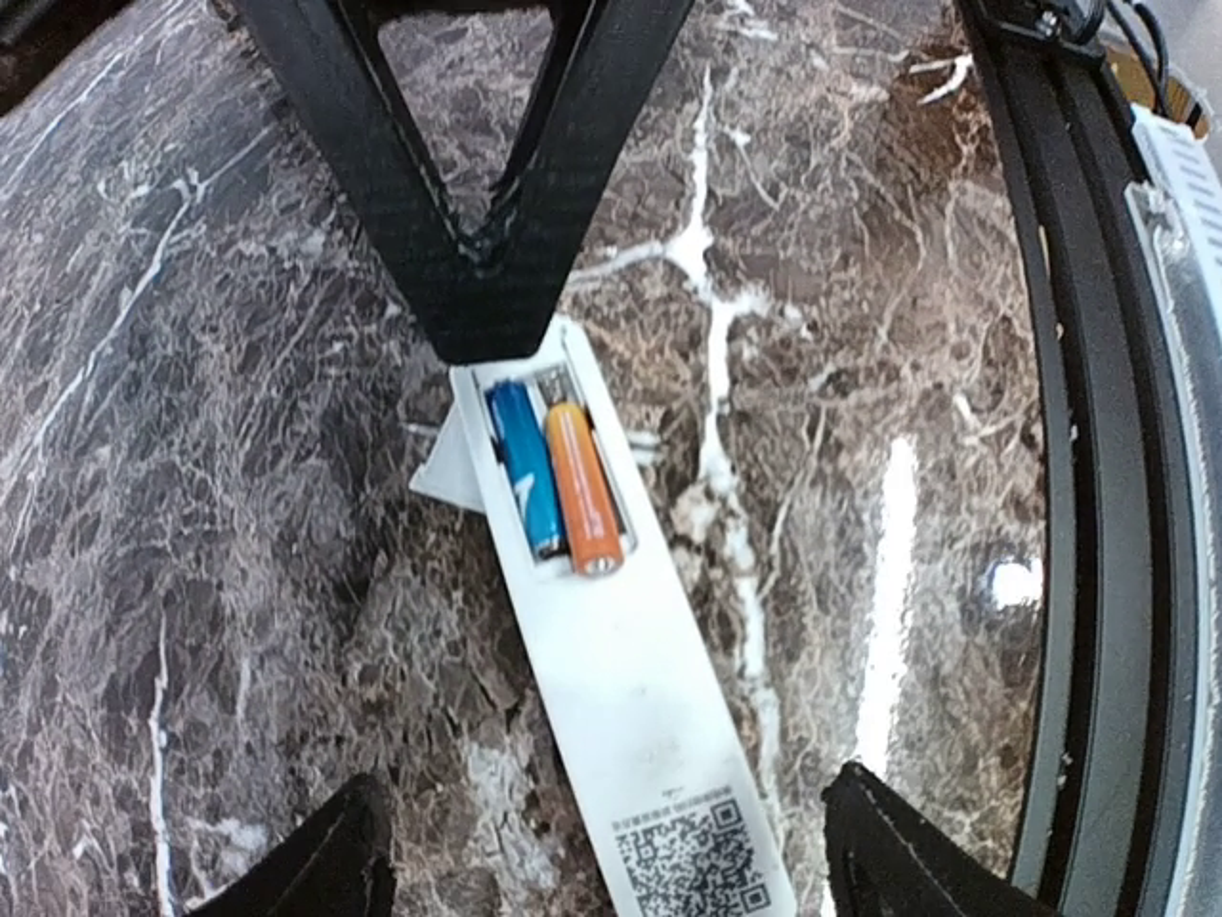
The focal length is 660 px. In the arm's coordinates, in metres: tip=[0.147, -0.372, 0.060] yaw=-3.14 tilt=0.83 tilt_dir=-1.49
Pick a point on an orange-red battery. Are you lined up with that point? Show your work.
Orange-red battery: pixel (587, 511)
Going straight down, the gripper lands at: (622, 792)
Error right in the image ~ -0.006 m
Error up in the image ~ 0.058 m
Image right, in the arm's axes = (cos(yaw), sin(yaw)) = (cos(-3.14), sin(-3.14)) = (-1.000, -0.002)
Image up, in the arm's axes = (-sin(yaw), cos(yaw)) = (0.002, -1.000)
Move = error right * image right + error up * image up = -0.006 * (-1.000, -0.002) + 0.058 * (0.002, -1.000) = (0.006, -0.058) m
Target = tip + move = (0.147, -0.372) + (0.006, -0.058) = (0.153, -0.430) m
Distance to move = sqrt(0.006**2 + (-0.058)**2) = 0.058 m
Lined up (within 0.02 m)? 0.058 >= 0.02, so no
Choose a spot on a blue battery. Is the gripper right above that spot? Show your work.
Blue battery: pixel (520, 434)
Going straight down, the gripper lands at: (622, 792)
Error right in the image ~ -0.022 m
Error up in the image ~ 0.079 m
Image right, in the arm's axes = (cos(yaw), sin(yaw)) = (cos(-3.14), sin(-3.14)) = (-1.000, -0.002)
Image up, in the arm's axes = (-sin(yaw), cos(yaw)) = (0.002, -1.000)
Move = error right * image right + error up * image up = -0.022 * (-1.000, -0.002) + 0.079 * (0.002, -1.000) = (0.022, -0.079) m
Target = tip + move = (0.147, -0.372) + (0.022, -0.079) = (0.169, -0.451) m
Distance to move = sqrt(0.022**2 + (-0.079)**2) = 0.082 m
Lined up (within 0.02 m)? 0.082 >= 0.02, so no
